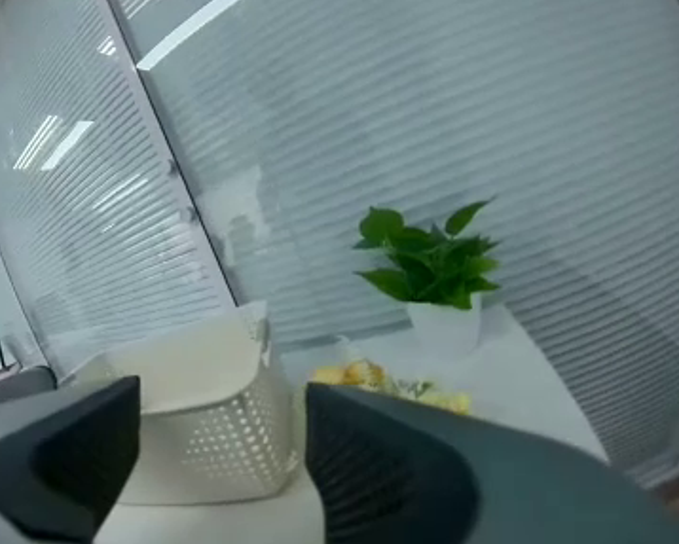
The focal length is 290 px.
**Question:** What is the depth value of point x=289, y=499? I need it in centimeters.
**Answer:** 25.8

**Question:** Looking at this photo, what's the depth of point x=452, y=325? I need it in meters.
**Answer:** 0.383

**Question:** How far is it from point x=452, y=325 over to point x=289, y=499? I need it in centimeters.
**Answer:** 27.5

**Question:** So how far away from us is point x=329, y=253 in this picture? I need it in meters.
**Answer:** 0.512

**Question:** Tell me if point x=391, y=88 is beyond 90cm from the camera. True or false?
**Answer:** false

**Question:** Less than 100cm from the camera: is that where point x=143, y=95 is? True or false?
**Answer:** true

